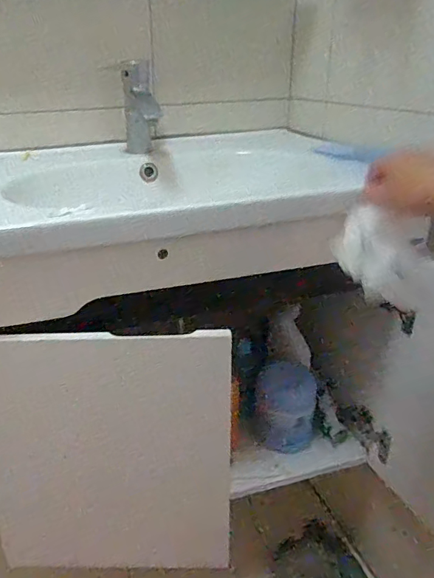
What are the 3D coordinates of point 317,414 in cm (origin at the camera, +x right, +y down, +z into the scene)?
(17.7, 22.4, 90.4)

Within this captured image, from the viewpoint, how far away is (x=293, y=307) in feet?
2.968

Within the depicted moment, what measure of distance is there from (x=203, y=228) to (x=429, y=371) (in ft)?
1.444

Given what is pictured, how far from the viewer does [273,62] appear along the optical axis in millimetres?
944

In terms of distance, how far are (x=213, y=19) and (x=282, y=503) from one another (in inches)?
39.03

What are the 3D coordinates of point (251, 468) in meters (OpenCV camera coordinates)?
(0.053, 0.301, 0.830)

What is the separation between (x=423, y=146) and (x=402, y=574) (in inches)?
31.29

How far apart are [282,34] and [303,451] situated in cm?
78.5

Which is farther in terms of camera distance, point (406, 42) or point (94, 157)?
point (94, 157)

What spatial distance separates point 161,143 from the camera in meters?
0.897

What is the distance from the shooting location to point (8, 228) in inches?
18.23

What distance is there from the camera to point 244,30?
877mm

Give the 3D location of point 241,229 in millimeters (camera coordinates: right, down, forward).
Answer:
(27, -73, 576)

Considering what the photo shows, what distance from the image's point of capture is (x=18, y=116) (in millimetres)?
836

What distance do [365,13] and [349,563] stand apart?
102.1cm

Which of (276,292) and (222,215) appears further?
(276,292)

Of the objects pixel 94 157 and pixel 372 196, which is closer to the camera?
pixel 372 196

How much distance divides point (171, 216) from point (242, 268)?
115 mm

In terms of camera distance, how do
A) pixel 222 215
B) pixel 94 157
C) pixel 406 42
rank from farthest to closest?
pixel 94 157
pixel 406 42
pixel 222 215

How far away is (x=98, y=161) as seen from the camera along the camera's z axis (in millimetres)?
801

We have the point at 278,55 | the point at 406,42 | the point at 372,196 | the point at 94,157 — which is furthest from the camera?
the point at 278,55

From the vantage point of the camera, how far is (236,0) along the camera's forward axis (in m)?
0.835

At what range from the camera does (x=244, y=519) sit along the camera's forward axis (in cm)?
103.0
